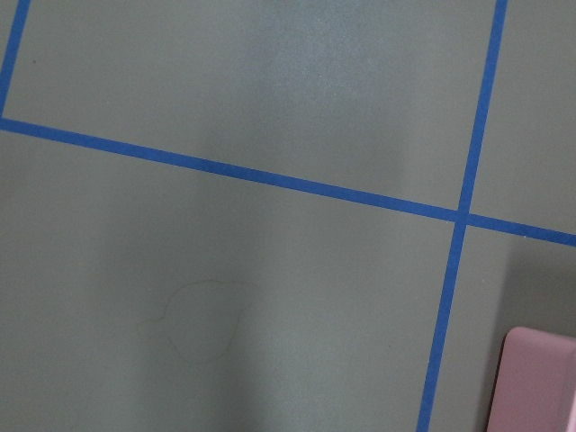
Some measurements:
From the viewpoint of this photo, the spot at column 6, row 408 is 13 inches away.
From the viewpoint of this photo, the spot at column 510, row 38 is 14 inches away.
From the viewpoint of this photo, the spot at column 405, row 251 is 14 inches away.
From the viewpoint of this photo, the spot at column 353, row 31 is 14 inches away.
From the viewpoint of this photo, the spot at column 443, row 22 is 14 inches away.
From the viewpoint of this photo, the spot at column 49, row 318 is 13 inches away.
